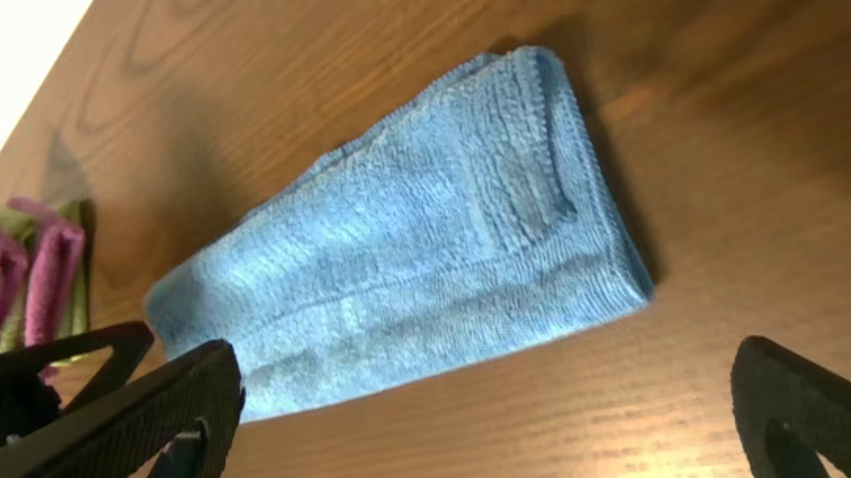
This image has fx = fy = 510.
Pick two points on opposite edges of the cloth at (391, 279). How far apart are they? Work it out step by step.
Actual size ≈ 11.9 cm
Edge pixels: (337, 149), (431, 375)
Size in pixels = √((431 - 337)² + (375 - 149)²) = 245 px
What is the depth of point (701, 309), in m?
0.165
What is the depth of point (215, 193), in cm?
34.2
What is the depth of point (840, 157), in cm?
14.4
